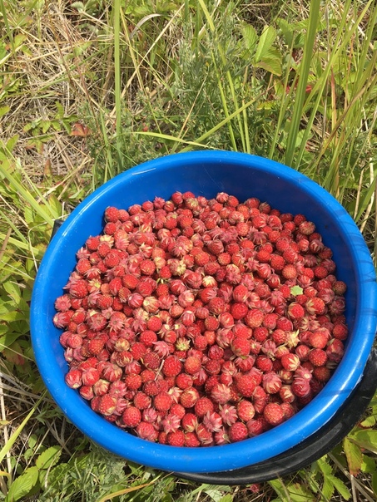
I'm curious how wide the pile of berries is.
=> About 8 in.
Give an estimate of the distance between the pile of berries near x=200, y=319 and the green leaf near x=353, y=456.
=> About 7 in.
